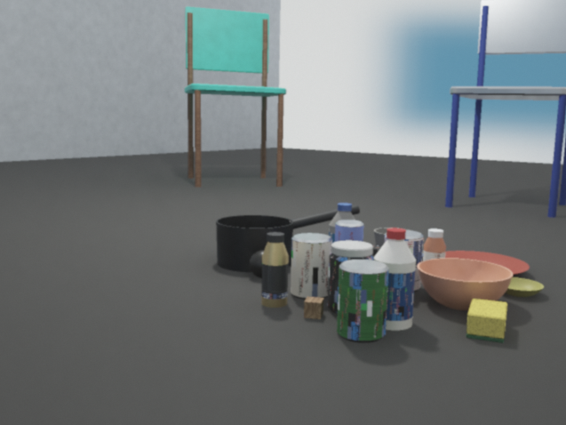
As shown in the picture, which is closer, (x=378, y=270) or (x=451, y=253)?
(x=378, y=270)

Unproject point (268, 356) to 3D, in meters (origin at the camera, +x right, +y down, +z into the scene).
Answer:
(-0.019, 0.197, 0.804)

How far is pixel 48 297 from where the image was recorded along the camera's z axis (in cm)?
105.6

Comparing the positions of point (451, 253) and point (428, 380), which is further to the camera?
point (451, 253)

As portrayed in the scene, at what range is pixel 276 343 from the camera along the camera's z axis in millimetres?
849

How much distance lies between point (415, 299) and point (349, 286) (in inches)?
10.65

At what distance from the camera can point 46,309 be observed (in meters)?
0.99

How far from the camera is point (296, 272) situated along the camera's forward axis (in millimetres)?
1055

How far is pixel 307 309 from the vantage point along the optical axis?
954 mm

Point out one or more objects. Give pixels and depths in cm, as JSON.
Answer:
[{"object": "cube", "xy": [314, 308], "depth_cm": 95.1}, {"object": "bottle", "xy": [398, 279], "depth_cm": 89.1}, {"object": "sponge", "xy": [487, 320], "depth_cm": 85.6}, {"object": "can", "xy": [362, 300], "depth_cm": 83.8}]

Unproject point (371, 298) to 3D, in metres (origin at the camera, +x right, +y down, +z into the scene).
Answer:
(0.129, 0.124, 0.838)

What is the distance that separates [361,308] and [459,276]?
1.129 feet

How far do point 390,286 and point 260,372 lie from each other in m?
0.26

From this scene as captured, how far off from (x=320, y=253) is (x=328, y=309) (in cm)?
10.2

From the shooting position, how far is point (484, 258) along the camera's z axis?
4.373 ft

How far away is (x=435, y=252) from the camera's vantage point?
3.822ft

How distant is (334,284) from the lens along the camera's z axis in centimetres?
97.0

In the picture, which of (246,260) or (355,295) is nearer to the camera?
(355,295)
